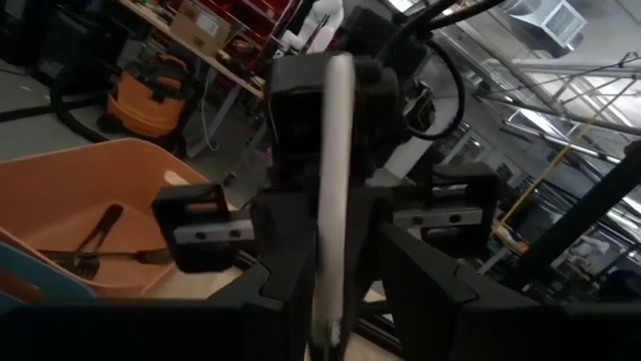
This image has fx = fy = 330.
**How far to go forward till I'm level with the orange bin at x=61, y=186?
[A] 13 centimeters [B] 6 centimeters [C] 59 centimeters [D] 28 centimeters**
D

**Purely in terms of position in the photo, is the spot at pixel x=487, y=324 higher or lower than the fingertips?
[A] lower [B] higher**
A

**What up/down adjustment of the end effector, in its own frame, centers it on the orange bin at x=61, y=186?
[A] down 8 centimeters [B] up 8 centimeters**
A

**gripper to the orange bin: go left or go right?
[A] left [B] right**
A

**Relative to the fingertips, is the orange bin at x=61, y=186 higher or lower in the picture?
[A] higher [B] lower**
A

